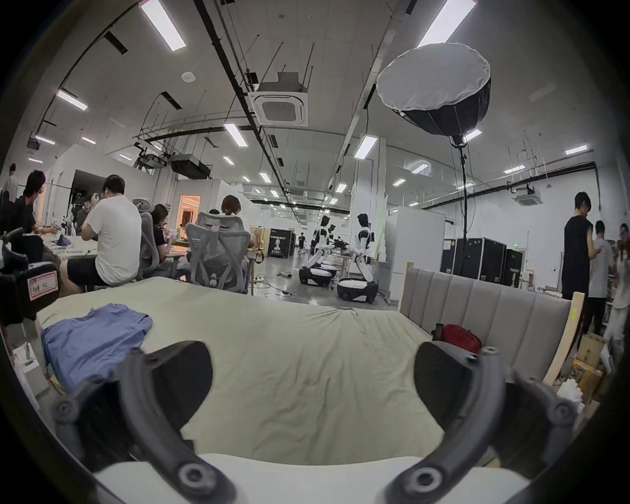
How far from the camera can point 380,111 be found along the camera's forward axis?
4.21 meters

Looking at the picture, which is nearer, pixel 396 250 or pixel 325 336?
pixel 325 336

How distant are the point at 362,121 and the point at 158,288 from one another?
21.090ft

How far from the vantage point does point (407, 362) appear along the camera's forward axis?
60.0cm

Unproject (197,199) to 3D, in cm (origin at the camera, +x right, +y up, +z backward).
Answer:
(-483.5, 218.4, -648.0)

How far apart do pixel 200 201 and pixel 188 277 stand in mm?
6090

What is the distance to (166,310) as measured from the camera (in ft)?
2.36

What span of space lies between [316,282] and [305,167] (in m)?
6.37

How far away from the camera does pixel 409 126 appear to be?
453.1 centimetres

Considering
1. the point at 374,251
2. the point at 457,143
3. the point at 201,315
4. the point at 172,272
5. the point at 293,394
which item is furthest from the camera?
the point at 374,251

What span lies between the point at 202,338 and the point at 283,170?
8.93m

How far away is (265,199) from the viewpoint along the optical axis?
8.27 meters

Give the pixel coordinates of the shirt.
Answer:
(92, 338)

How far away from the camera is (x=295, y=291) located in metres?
3.37

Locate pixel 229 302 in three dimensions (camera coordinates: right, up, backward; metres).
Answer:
(-0.525, -0.308, -1.049)

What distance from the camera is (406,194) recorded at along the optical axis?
7.62 meters

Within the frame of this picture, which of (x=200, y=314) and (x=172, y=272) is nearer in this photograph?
(x=200, y=314)

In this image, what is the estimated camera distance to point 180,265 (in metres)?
1.65
